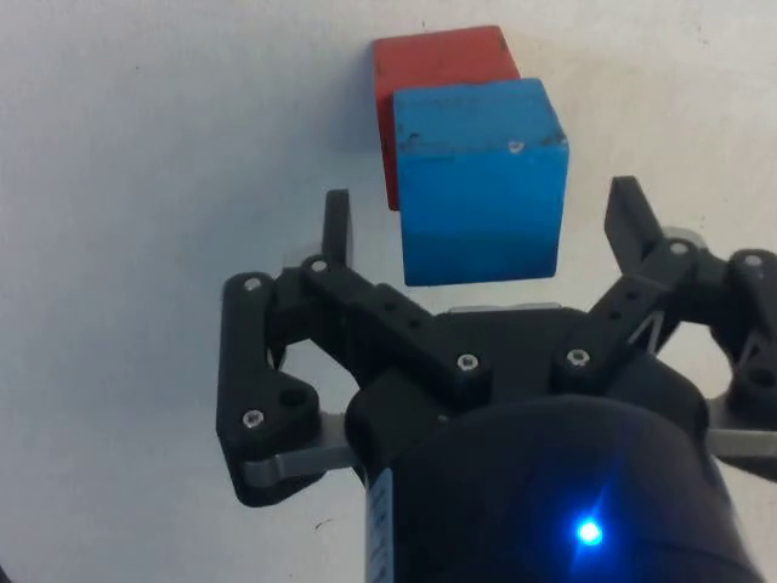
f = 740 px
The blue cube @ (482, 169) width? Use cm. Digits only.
4.9
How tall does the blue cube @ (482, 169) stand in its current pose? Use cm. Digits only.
10.2
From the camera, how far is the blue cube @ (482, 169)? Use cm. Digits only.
21.8
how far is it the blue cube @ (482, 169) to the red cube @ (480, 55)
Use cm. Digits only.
7.3
